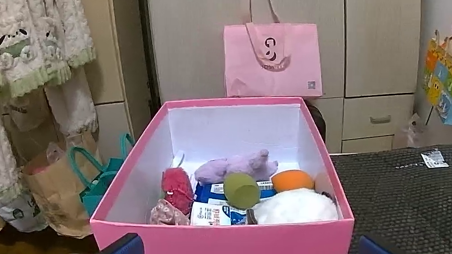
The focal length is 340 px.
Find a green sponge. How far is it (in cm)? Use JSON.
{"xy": [240, 189], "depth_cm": 39.4}
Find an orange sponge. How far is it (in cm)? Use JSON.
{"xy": [290, 179], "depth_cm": 39.6}
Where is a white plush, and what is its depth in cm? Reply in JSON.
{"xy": [297, 206], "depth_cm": 26.6}
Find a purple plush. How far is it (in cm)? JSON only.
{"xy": [234, 166], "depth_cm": 43.0}
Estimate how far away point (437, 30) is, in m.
1.078
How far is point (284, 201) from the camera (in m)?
0.272
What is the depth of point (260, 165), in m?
0.421
